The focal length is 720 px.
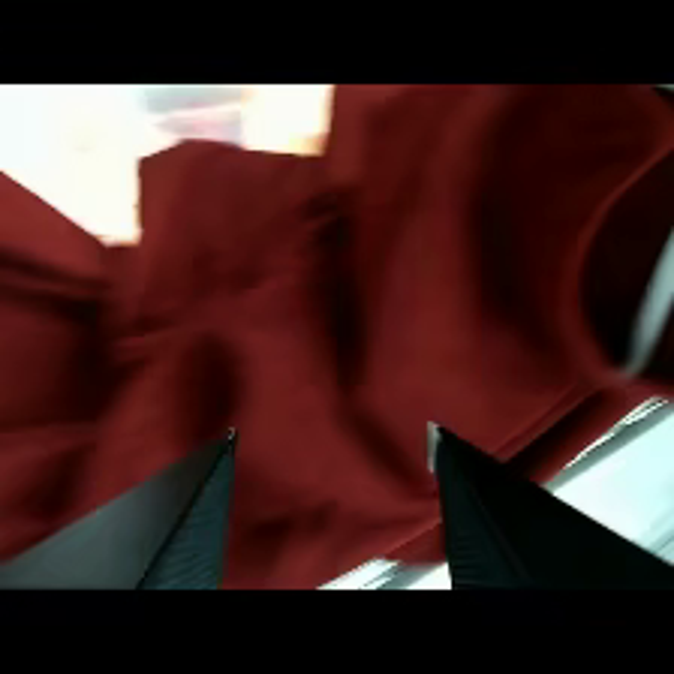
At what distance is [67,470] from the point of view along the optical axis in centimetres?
27.0

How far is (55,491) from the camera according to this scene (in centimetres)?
26.9

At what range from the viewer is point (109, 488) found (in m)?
0.263
